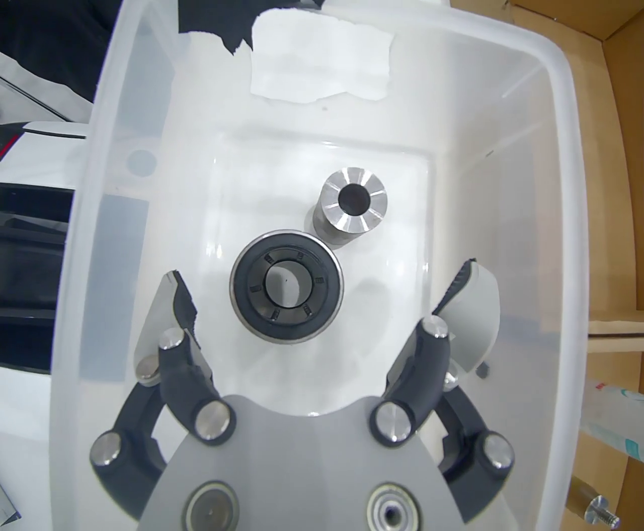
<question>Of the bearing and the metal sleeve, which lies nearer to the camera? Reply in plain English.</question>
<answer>Of the bearing and the metal sleeve, the lower depth value goes to the bearing.</answer>
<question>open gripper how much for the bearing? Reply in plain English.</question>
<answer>Edge to edge, the bearing spans 5.0 centimetres.</answer>
